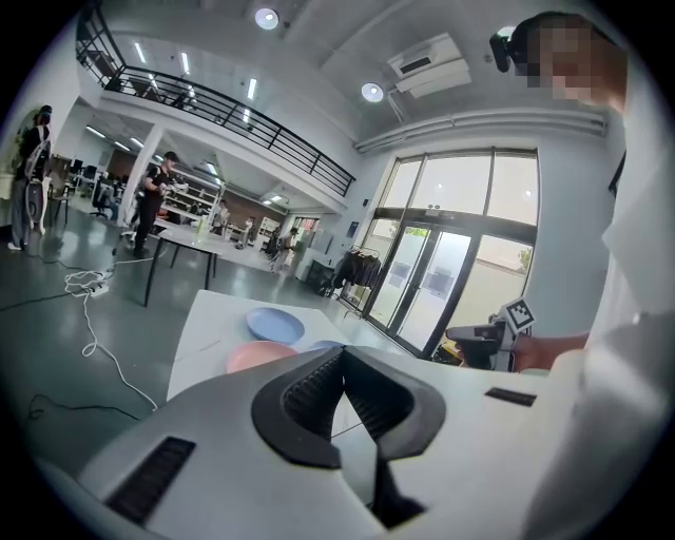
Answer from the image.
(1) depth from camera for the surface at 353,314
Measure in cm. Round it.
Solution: approximately 364 cm
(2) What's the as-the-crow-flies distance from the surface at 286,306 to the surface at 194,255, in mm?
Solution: approximately 3460 mm
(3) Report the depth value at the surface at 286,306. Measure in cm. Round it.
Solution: approximately 89 cm
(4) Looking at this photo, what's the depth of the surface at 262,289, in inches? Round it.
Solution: approximately 114 in
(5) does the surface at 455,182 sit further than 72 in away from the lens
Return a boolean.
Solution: true
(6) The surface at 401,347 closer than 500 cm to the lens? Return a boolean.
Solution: true
